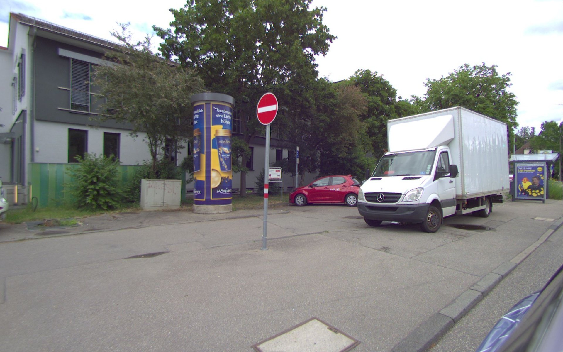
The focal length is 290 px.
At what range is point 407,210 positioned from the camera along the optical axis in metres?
7.17

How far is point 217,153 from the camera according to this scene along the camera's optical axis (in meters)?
10.4

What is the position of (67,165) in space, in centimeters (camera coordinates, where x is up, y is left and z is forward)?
(30, 848, 1175)

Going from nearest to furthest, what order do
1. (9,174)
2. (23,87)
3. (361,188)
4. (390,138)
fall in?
1. (361,188)
2. (390,138)
3. (23,87)
4. (9,174)

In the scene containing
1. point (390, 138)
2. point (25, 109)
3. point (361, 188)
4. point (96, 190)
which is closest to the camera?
point (361, 188)

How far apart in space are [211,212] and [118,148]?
28.5 ft

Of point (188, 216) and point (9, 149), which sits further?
point (9, 149)

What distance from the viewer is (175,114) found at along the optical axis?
13.0 metres

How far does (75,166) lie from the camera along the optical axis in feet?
39.0

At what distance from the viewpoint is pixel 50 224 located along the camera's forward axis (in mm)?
8057

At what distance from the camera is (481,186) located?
9131 millimetres

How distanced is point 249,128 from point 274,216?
27.6 ft

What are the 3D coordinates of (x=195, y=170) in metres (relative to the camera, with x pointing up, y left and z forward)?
(0.08, 2.97, 10.54)

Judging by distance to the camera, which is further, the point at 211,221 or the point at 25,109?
the point at 25,109

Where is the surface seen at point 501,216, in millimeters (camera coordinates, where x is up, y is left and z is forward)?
(-1450, -7712, 10039)

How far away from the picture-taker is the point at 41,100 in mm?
13211

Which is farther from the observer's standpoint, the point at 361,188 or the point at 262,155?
the point at 262,155

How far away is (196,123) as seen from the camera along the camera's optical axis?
10529mm

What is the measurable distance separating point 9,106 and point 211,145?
18.0 meters

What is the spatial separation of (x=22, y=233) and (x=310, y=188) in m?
10.8

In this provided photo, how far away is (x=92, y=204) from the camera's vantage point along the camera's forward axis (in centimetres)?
1052

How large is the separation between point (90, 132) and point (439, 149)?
1547 centimetres

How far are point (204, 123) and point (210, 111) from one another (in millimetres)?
453
